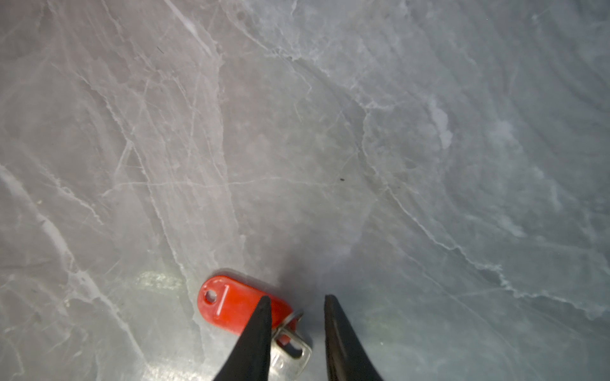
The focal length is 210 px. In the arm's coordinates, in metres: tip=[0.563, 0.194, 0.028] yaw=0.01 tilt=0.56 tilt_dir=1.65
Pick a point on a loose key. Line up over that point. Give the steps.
Loose key: pixel (292, 352)
Spot straight below the gripper: (296, 296)
Offset right in the image ≈ -0.001 m
Offset up in the image ≈ -0.024 m
Image right, in the arm's axes = (cos(yaw), sin(yaw)) = (cos(0.01), sin(0.01)) = (1.000, 0.010)
Image up, in the arm's axes = (-sin(yaw), cos(yaw)) = (-0.010, 1.000)
Move = offset right × image right + offset up × image up = -0.001 × (1.000, 0.010) + (-0.024) × (-0.010, 1.000) = (-0.001, -0.024) m
New position = tip + move = (0.563, 0.194) + (-0.001, -0.024) = (0.562, 0.170) m
Length of the move = √((-0.001)² + (-0.024)²) = 0.024 m
Already lined up (within 0.02 m)? 0.024 ≥ 0.02, so no
